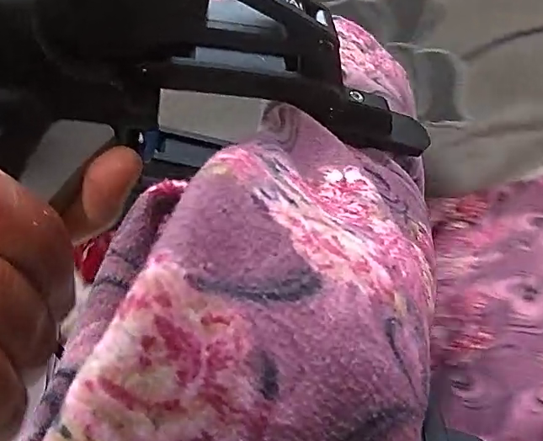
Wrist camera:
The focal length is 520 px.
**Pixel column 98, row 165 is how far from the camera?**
12.4 cm.

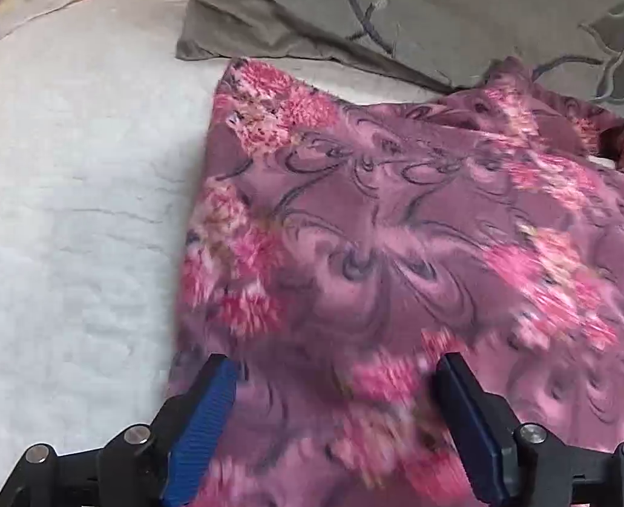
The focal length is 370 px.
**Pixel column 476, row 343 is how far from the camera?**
10.6 cm.

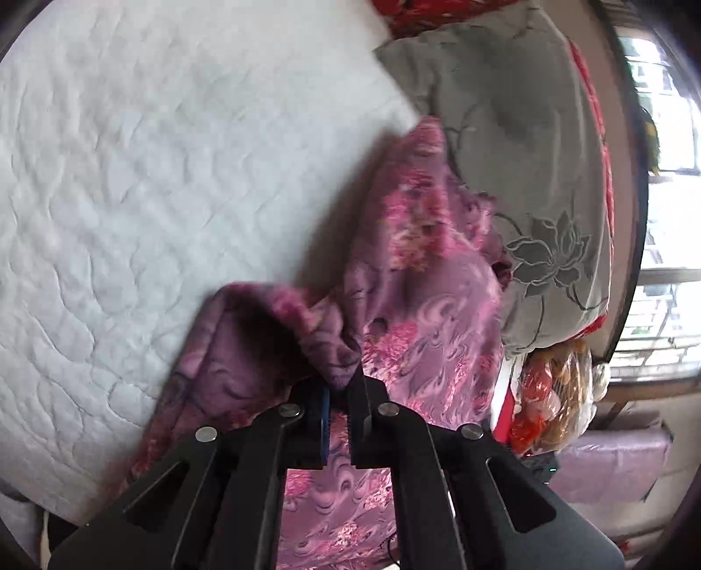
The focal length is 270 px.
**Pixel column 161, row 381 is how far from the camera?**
7.8 cm.

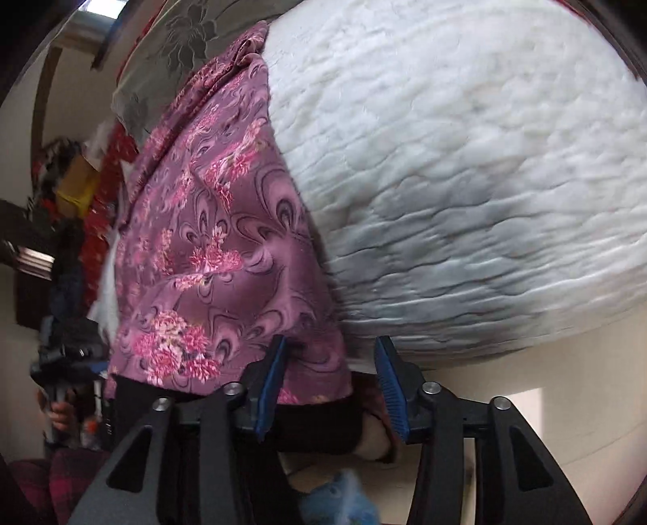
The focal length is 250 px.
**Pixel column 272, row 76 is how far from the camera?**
14.2 cm.

